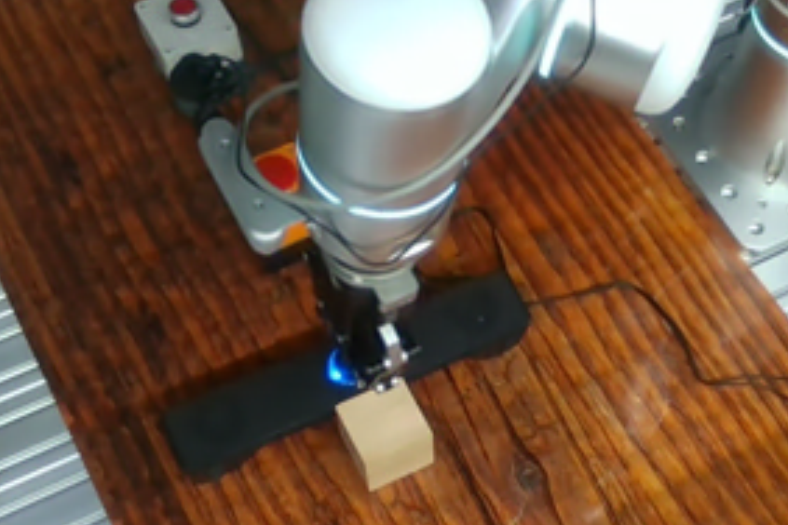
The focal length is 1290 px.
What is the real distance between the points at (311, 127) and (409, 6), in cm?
11.3
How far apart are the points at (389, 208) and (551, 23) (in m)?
0.136
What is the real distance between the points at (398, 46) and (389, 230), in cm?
16.7
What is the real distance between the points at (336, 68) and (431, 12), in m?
0.055
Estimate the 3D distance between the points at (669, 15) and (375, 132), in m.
0.178
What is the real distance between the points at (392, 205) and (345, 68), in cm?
11.8
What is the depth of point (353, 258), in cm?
78.9
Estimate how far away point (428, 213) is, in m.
0.758
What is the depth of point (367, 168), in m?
0.690
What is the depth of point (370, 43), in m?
0.603
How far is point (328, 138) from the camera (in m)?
0.683
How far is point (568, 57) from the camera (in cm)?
72.8
